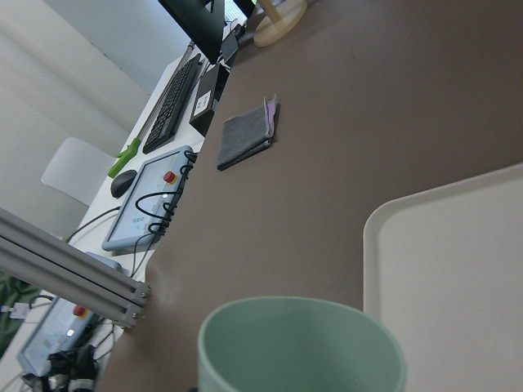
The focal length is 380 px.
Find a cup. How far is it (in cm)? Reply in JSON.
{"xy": [264, 343], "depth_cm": 17.0}
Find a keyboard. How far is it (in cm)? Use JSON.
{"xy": [166, 122], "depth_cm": 119.9}
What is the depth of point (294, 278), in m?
0.436
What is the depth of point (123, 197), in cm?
113.9
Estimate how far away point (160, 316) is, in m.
0.546
